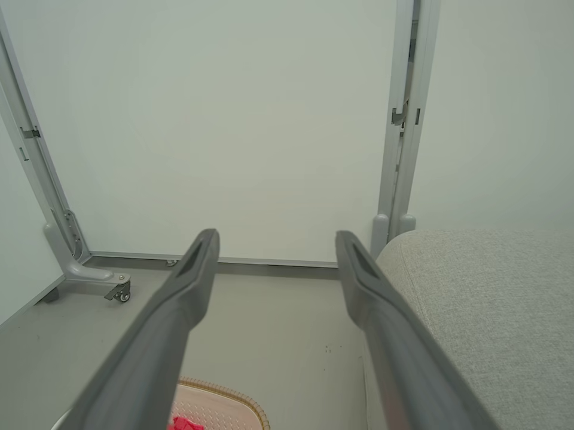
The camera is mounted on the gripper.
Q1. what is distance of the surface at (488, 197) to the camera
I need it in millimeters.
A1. The surface at (488, 197) sits about 736 mm away.

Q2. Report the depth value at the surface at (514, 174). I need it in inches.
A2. The depth is 27.7 in.

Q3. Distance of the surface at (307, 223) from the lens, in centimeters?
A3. Approximately 82.6 cm.

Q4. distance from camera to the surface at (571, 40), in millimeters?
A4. Around 578 mm.

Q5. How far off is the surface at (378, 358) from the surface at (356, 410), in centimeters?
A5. Best guess: 60.6 cm.

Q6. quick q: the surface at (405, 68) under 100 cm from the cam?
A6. yes

